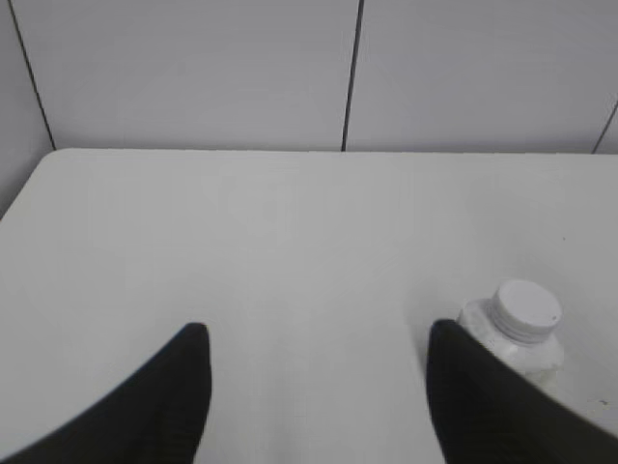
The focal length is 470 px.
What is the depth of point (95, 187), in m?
0.552
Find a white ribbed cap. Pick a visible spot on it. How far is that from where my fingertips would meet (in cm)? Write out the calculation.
Where the fingertips would meet: pixel (319, 356), depth ≈ 12.0 cm
White ribbed cap: pixel (526, 311), depth ≈ 26.7 cm
Forward = object depth − fingertip depth = 26.7 − 12.0 = 14.7 cm
Right of the fingertips ≈ 11.9 cm
Down from the fingertips ≈ 1.8 cm
Distance = √(forward² + right² + down²) = √(14.7² + 11.9² + 1.8²) = 19.0 cm
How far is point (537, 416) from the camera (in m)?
0.077
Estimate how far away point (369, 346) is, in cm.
39.4
